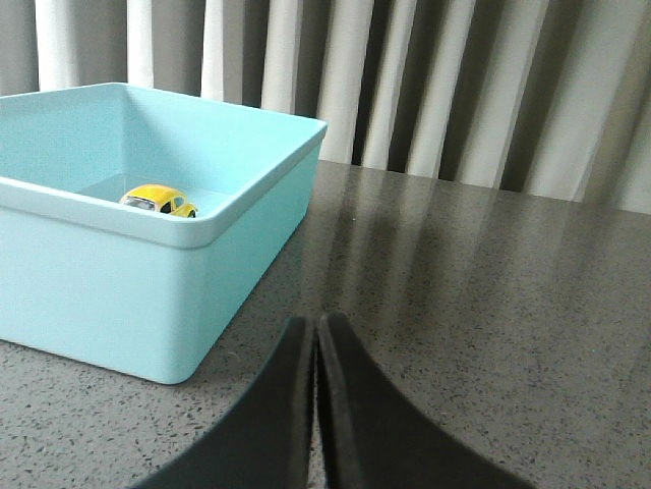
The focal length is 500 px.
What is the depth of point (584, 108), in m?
0.710
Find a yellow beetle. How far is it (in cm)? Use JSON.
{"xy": [155, 198], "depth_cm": 40.3}
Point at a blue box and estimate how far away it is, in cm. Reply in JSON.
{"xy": [114, 285], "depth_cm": 24.5}
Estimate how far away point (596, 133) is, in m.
0.717
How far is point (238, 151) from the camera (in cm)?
54.0
